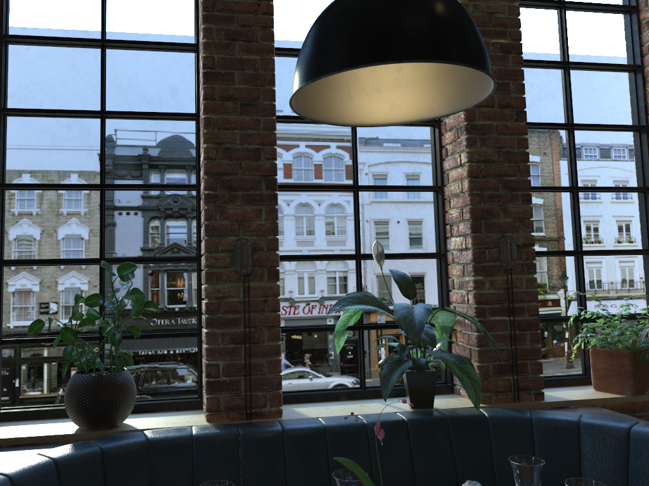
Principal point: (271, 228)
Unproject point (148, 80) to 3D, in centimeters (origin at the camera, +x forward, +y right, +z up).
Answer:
(265, -59, 70)

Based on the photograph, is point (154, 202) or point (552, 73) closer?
point (154, 202)

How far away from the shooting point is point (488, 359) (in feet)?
8.22

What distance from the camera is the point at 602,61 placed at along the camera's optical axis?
3.09 metres

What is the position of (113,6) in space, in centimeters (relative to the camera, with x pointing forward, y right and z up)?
(266, -76, 106)

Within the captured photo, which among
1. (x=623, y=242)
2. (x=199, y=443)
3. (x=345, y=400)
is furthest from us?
(x=623, y=242)

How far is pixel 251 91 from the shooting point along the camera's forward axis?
2.43 metres

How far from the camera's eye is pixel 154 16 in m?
2.69

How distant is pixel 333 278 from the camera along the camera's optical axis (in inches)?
107

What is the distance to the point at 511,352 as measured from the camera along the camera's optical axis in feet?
8.32

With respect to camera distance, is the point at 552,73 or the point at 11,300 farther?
the point at 552,73

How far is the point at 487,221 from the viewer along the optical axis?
8.42 feet

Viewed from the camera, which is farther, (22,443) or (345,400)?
(345,400)

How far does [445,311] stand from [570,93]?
4.64 ft

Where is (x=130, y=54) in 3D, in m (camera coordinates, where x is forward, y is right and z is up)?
(2.65, -0.67, 0.83)

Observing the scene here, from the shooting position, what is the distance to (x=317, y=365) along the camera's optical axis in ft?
8.75

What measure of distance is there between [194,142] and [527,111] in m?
1.78

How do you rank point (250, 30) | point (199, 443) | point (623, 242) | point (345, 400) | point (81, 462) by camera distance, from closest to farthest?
point (81, 462) → point (199, 443) → point (250, 30) → point (345, 400) → point (623, 242)

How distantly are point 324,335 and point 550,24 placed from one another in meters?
2.10

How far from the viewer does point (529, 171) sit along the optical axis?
2.63 m

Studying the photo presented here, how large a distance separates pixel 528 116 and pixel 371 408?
1756mm

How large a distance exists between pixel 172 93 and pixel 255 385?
1.40m

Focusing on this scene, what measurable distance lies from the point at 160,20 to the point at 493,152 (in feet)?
5.59
